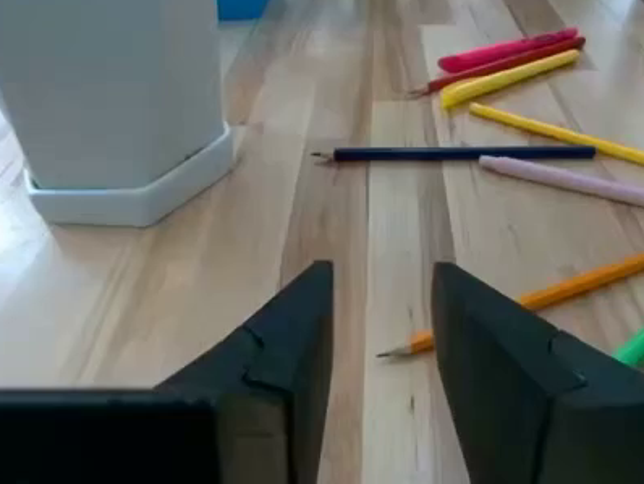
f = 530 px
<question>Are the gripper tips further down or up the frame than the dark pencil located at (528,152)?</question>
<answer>Down.</answer>
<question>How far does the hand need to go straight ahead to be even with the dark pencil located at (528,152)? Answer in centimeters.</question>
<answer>22.0 centimeters.</answer>
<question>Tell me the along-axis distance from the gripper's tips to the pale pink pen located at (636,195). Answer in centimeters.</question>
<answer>17.6 centimeters.</answer>
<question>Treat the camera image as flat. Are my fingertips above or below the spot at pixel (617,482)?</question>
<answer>Above.</answer>
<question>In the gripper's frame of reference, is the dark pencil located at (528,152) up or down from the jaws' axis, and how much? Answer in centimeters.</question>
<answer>Down 3.0 centimeters.</answer>
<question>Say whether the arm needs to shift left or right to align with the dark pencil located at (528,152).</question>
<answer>Right.</answer>
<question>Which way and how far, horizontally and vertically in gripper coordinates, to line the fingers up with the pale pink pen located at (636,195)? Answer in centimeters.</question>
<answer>Right 15.2 centimeters, down 4.2 centimeters.</answer>
